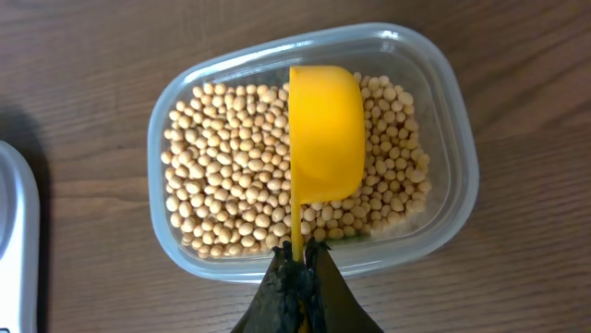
Query: Find out if the spot at pixel [207, 89] is farther than 30 centimetres from the camera
Result: No
Query: The spot at pixel [572, 100] vs the spot at pixel [134, 255]: is the first one farther from the camera?
Result: No
Query: Estimate how far from the lens the spot at pixel [408, 303] is. (in cm) Round it. Spell it out.
Result: Nineteen centimetres
